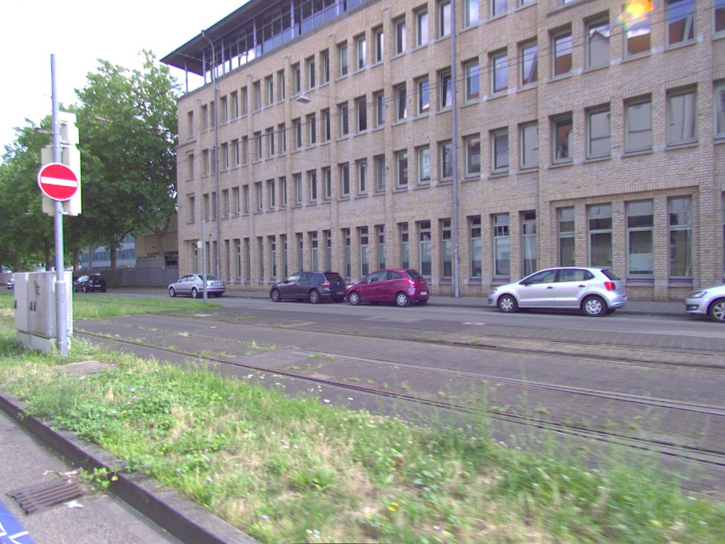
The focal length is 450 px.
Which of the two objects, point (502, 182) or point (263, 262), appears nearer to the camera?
point (502, 182)

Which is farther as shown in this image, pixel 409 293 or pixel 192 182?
pixel 192 182

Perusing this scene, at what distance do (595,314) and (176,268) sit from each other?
104ft

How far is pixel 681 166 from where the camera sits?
50.9 ft

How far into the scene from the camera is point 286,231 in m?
27.7

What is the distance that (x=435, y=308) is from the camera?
17.4 m

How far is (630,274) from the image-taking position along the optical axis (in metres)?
17.0

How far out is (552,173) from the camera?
18.0m

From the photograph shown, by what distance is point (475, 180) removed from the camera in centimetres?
2009

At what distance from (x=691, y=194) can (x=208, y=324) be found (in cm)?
1606

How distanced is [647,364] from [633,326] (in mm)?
4818

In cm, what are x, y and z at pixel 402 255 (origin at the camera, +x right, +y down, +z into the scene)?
(198, -85, 2302)

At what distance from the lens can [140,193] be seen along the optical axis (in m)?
35.1

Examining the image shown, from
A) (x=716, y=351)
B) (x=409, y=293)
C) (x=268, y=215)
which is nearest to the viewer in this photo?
(x=716, y=351)

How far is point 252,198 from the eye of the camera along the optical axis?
29793 millimetres

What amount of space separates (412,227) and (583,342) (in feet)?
45.6

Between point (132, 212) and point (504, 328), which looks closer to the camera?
point (504, 328)

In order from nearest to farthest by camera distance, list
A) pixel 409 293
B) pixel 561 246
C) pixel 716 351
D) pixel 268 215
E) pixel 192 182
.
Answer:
pixel 716 351 → pixel 409 293 → pixel 561 246 → pixel 268 215 → pixel 192 182

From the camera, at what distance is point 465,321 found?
13021 mm

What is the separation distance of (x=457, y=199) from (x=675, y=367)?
14.7 m

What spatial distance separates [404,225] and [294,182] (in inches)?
333

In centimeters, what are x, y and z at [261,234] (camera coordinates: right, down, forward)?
(-668, -240, 2937)

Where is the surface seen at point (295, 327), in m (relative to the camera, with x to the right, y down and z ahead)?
(-1.74, 1.41, 11.58)
